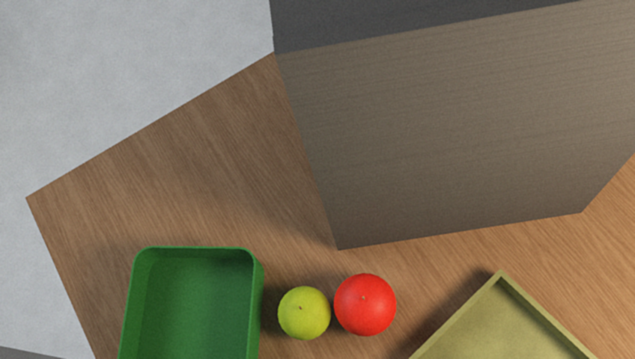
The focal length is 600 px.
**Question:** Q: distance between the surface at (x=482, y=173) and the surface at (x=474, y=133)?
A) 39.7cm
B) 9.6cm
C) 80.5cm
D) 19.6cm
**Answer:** B) 9.6cm

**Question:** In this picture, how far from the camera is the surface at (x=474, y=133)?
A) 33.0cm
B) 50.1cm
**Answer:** B) 50.1cm

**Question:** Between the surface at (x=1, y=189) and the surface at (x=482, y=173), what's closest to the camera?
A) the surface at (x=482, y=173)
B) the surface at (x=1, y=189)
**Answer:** A) the surface at (x=482, y=173)

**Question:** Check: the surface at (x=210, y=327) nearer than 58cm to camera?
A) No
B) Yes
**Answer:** A) No

